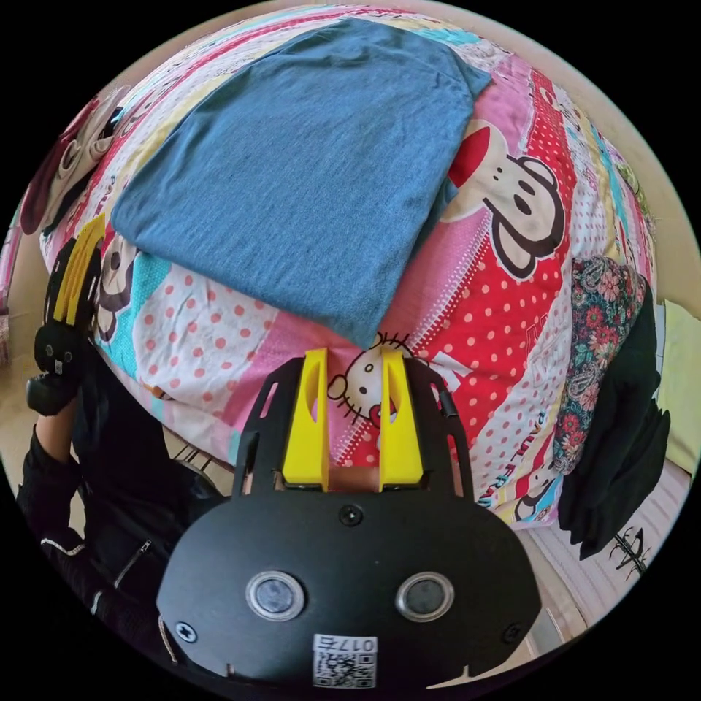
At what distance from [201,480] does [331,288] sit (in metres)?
0.502

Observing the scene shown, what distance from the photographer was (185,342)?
0.437ft

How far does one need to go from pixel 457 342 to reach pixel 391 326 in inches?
2.22

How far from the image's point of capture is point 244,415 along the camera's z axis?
14.8cm

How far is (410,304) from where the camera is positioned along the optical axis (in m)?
0.153

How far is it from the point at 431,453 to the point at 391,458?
0.048 ft

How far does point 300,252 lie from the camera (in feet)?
0.382

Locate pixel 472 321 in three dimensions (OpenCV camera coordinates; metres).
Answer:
(0.104, -0.030, 0.153)

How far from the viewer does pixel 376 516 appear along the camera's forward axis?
4.4 centimetres

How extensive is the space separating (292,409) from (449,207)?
0.666 ft

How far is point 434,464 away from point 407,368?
2.01 inches

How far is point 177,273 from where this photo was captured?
126mm

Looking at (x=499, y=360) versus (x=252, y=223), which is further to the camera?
(x=499, y=360)

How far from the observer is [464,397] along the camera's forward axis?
15.8cm

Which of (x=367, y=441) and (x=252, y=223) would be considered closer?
(x=252, y=223)

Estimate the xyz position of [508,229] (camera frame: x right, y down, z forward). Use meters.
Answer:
(0.156, -0.125, 0.140)

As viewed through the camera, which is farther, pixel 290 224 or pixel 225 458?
pixel 225 458

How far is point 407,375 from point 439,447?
0.129 ft

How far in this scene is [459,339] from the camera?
15.3 cm

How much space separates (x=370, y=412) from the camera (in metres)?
0.160

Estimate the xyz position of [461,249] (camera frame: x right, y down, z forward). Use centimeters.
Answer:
(9.6, -9.2, 14.5)
